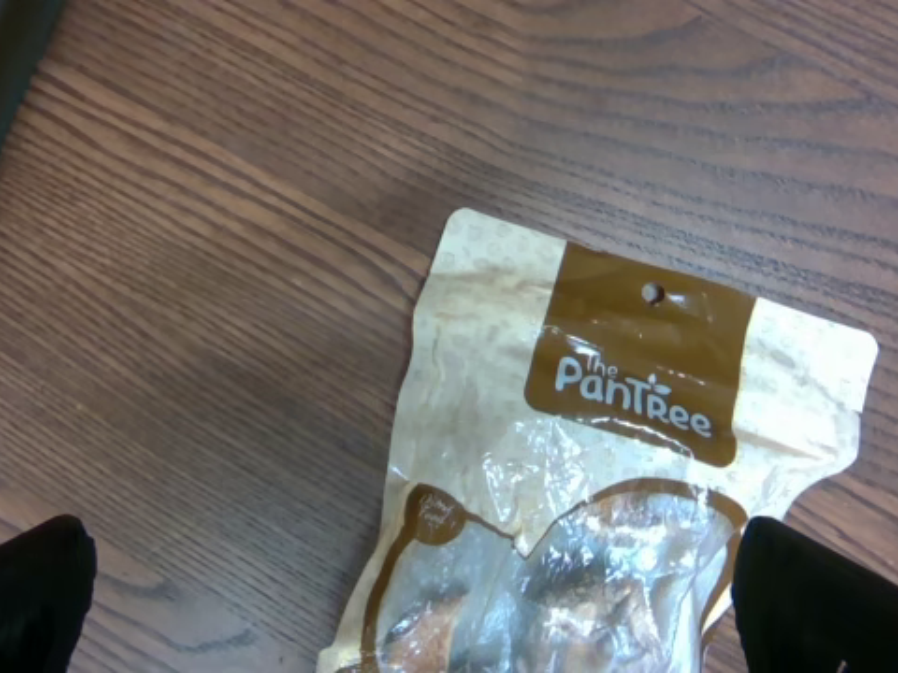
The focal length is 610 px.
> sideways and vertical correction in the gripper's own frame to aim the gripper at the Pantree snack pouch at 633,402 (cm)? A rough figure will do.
right by 8 centimetres, then down by 3 centimetres
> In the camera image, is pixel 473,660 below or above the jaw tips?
below
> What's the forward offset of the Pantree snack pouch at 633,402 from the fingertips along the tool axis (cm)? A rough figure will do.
10 centimetres
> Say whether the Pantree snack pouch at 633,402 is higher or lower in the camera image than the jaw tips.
higher
